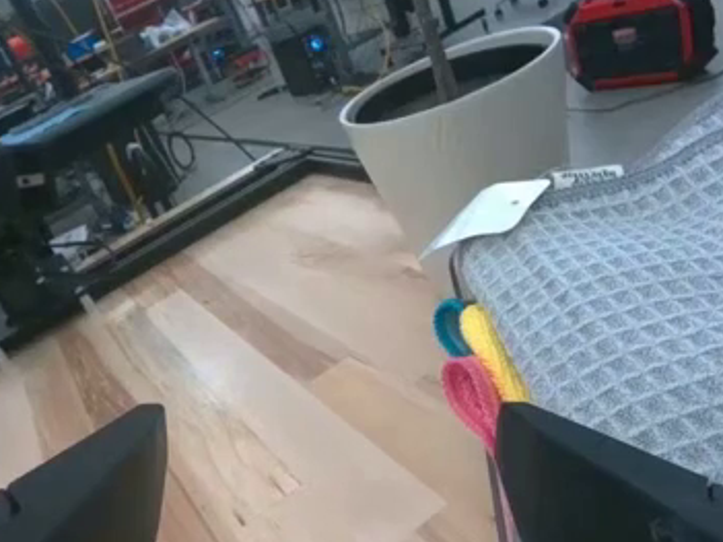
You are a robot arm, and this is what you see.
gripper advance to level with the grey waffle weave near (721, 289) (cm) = 8.0
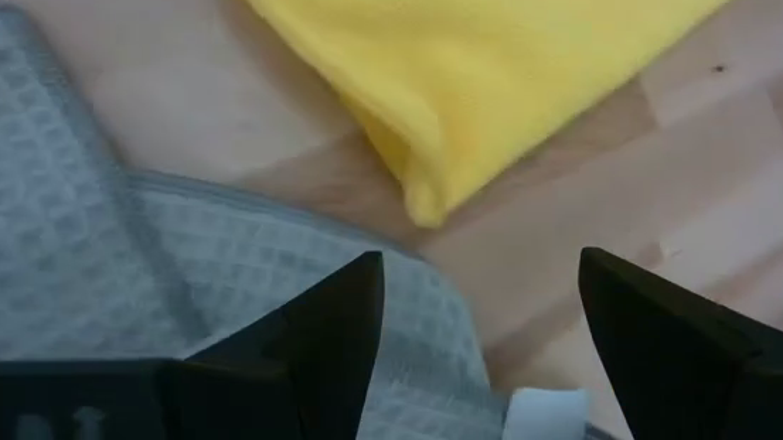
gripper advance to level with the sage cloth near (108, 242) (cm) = 1.0
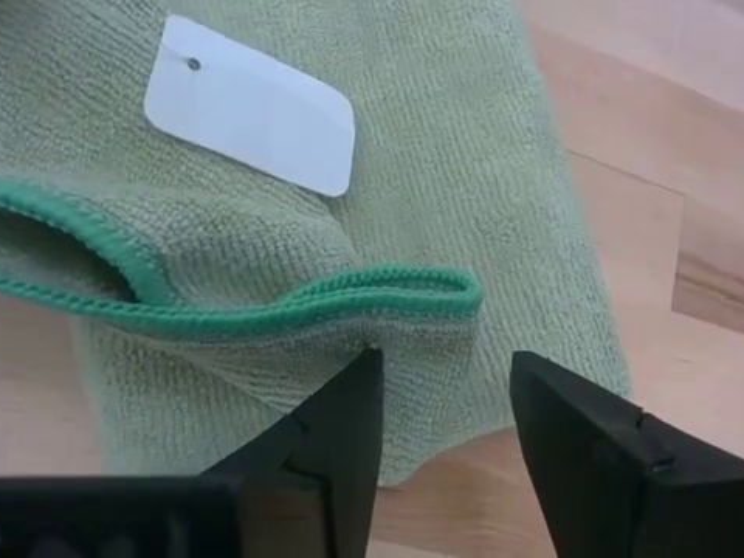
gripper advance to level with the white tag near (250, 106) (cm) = 4.4
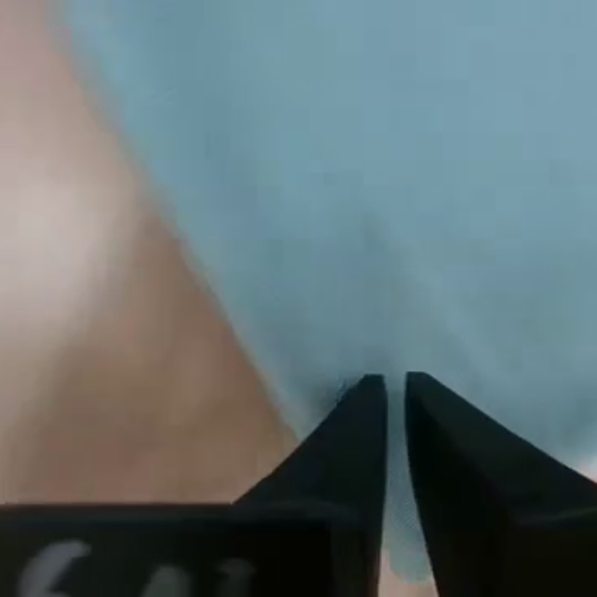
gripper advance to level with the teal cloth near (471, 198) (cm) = 2.4
